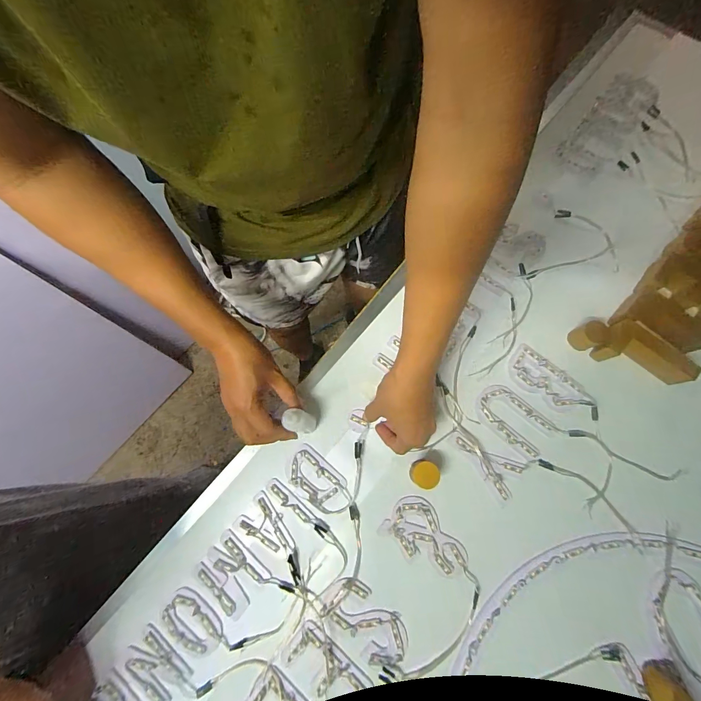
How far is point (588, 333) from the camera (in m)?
0.498
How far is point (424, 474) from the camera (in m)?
0.447
